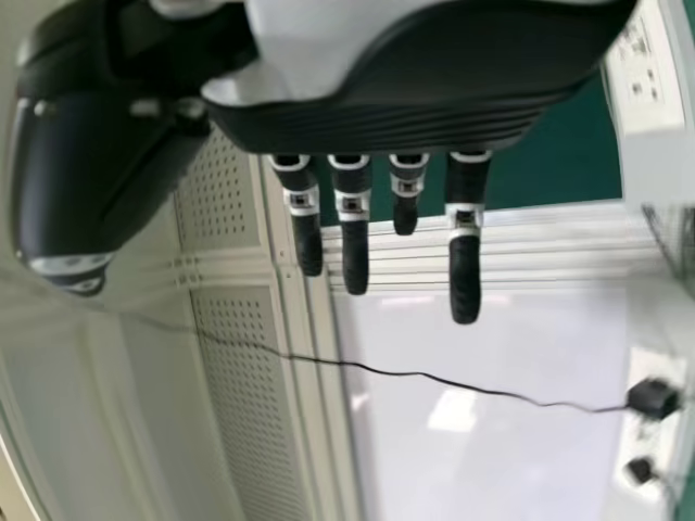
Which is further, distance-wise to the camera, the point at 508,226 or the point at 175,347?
the point at 175,347

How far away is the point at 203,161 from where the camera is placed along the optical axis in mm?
698

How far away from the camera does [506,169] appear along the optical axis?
50.4 centimetres

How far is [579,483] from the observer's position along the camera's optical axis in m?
0.52

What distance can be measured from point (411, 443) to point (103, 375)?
52.7cm

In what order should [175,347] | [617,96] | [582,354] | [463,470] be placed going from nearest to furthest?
[617,96] < [582,354] < [463,470] < [175,347]

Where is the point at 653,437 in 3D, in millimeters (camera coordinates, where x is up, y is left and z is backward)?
(-221, -352, -412)

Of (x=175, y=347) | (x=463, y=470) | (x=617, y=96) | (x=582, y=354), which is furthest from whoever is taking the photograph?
(x=175, y=347)

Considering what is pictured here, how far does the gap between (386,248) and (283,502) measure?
58.3cm

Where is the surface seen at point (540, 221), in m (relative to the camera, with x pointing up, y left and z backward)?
(0.050, -0.215, -0.494)

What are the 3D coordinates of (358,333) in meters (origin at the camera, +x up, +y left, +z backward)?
(-0.116, 0.019, -0.646)

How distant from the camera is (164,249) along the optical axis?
0.74 metres

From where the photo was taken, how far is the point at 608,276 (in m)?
0.47

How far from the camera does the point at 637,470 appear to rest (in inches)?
16.44

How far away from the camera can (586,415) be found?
0.50 meters

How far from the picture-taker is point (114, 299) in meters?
0.64

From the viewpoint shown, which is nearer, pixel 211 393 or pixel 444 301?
pixel 444 301

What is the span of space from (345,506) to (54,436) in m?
0.52

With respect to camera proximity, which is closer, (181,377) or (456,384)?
(456,384)

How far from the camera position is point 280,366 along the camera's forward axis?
69.1 centimetres

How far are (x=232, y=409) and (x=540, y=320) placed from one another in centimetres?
60.7

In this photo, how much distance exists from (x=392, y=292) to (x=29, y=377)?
22.64 inches

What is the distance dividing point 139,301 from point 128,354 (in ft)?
0.32
